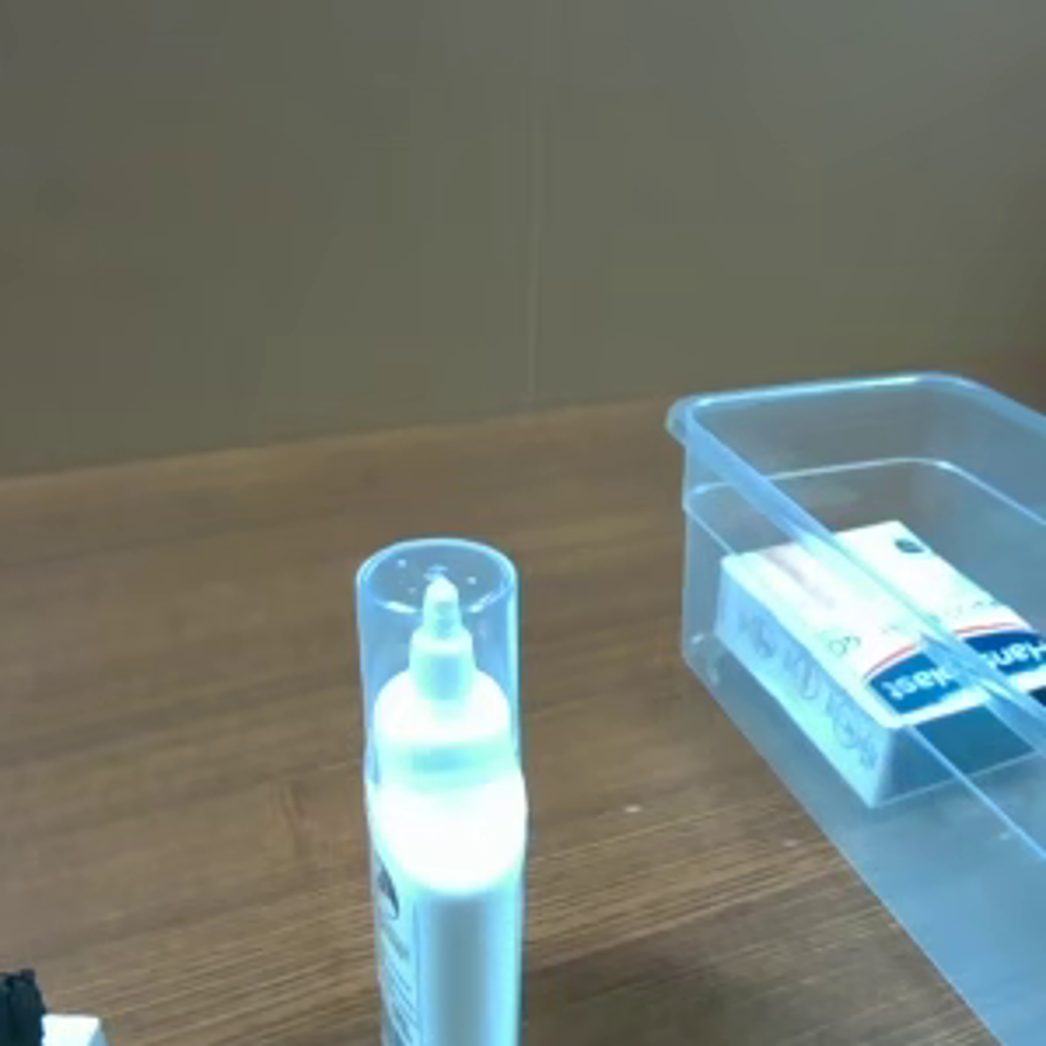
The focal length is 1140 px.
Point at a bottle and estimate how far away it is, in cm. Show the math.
Pixel: (439, 596)
Endpoints: (373, 855), (523, 848)
Size in pixels = sqrt((523 - 373)^2 + (855 - 848)^2) = 150 px
True size ≈ 2.9 cm
Depth = focal length * true size / size in pixels = 1140 * 2.9 / 150 = 22.0 cm
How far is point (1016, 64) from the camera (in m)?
0.656
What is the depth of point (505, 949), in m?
0.223
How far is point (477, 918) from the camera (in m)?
0.213
